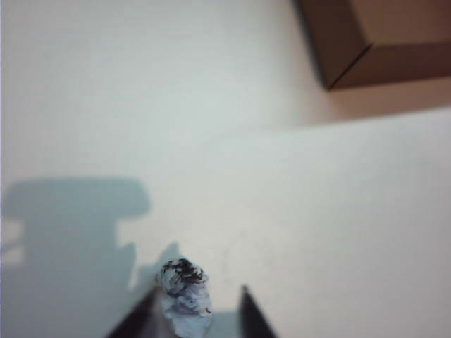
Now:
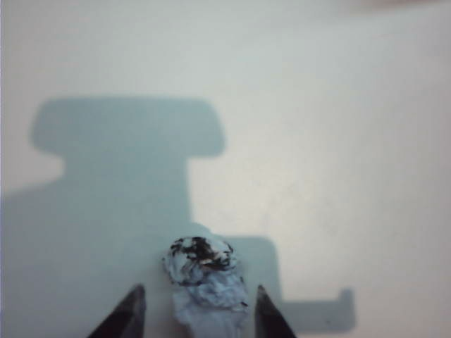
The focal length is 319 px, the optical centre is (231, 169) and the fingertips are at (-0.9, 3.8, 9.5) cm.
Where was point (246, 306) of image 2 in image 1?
[209, 313]
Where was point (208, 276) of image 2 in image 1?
[185, 289]
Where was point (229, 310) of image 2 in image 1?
[197, 316]
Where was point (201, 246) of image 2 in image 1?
[185, 263]
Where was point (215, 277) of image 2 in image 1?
[190, 289]
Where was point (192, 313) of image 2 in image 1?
[172, 316]
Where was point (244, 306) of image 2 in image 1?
[208, 313]
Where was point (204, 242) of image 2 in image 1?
[187, 261]
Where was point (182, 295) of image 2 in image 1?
[167, 301]
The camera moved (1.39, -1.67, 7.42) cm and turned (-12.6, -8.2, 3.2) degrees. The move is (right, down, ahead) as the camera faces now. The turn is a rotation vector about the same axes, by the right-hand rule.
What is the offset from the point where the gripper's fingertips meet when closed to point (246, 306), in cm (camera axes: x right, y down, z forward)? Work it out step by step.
Match in image 1: (209, 313)
Lens distortion: small
With the camera's turn undone = (209, 313) rotated by (12.6, 8.2, -3.2) degrees = (260, 235)
Parallax in y = 235 - 306 = -71 px
Pixels from centre = 235 - 169 = 66 px
Depth = (focal length * move down - pixels from centre * move ahead) / parallax = (319 * (-1.67) - 66 * 7.42) / (-71) = (-532.73 - 489.72) / (-71) = -1022.45 / (-71) = 14.4 cm
Right of the camera = (x - centre x) * depth / focal length = (246 - 231) * 14.4 / 319 = 0.7 cm
Down from the camera = (y - centre y) * depth / focal length = (306 - 169) * 14.4 / 319 = 6.2 cm
Offset = (right, down, depth) - fingertips = (0.7, 6.2, 14.4) - (-0.9, 3.8, 9.5) = (1.6, 2.4, 4.9) cm
Would the fingertips close on that exact spot? no
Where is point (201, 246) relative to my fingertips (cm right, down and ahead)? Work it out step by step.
Match in image 1: (185, 263)
Lens distortion: small
With the camera's turn undone = (185, 263) rotated by (12.6, 8.2, -3.2) degrees = (235, 191)
Parallax in y = 191 - 246 = -55 px
Pixels from centre = 191 - 169 = 22 px
Depth = (focal length * move down - pixels from centre * move ahead) / parallax = (319 * (-1.67) - 22 * 7.42) / (-55) = (-532.73 - 163.24) / (-55) = -695.97 / (-55) = 12.7 cm
Right of the camera = (x - centre x) * depth / focal length = (201 - 231) * 12.7 / 319 = -1.2 cm
Down from the camera = (y - centre y) * depth / focal length = (246 - 169) * 12.7 / 319 = 3.1 cm
Offset = (right, down, depth) - fingertips = (-1.2, 3.1, 12.7) - (-0.9, 3.8, 9.5) = (-0.3, -0.7, 3.2) cm
Would the fingertips close on that exact spot? no
